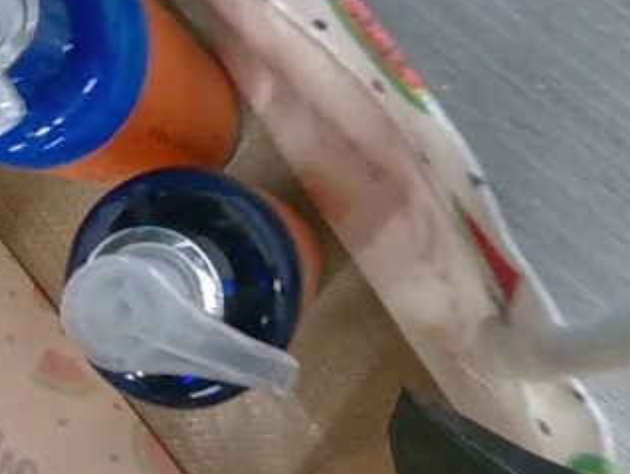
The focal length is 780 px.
For this image, determine the depth of the surface at (x=30, y=221). (Unit: mm) 307 millimeters
What is the distance between the surface at (x=104, y=84) and the surface at (x=100, y=74), measured point to point? (Unit: mm) 2 millimeters
Is the surface at (x=100, y=74) or is the surface at (x=145, y=453) the farther one from the camera? the surface at (x=145, y=453)
From the viewpoint of this shot, is the surface at (x=397, y=381) under 160 millimeters away? (yes/no) no
Please tell me the depth of the surface at (x=104, y=84) as seen from the camera. (Unit: mm) 174 millimeters
Between the surface at (x=424, y=387) and the surface at (x=4, y=90), which is at greater depth? the surface at (x=424, y=387)
What is the direct line distance between the surface at (x=4, y=90) and the surface at (x=397, y=381)? (Unit: mm) 194 millimeters
